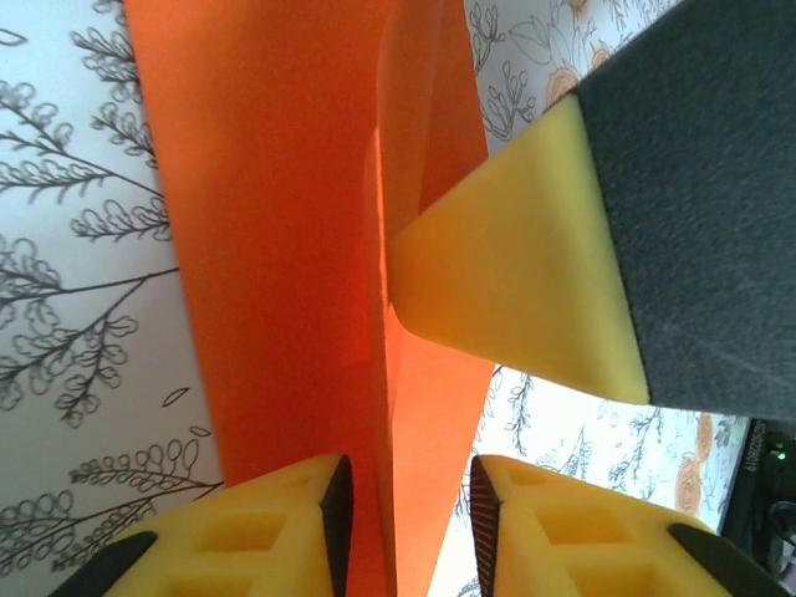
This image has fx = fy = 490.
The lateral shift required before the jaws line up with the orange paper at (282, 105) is 27 mm to the left.
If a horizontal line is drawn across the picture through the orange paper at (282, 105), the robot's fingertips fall below it.
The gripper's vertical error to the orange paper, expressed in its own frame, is 64 mm up.
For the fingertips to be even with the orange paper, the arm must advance 39 mm.
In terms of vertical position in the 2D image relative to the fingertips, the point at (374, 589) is further down.
